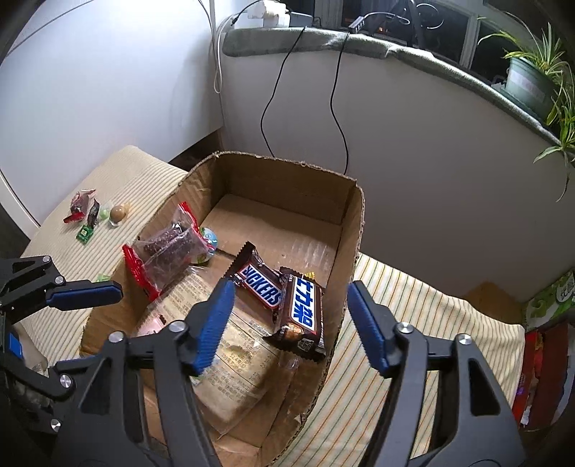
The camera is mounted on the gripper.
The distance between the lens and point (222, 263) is 0.214 metres.
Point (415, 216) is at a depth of 0.482 metres.
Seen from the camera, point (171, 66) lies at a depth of 0.383 metres.
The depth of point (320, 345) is 0.120 metres.
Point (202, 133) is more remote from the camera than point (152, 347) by 0.540 metres.
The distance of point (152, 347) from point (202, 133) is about 0.670 metres.
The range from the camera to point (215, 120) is 0.615 metres.
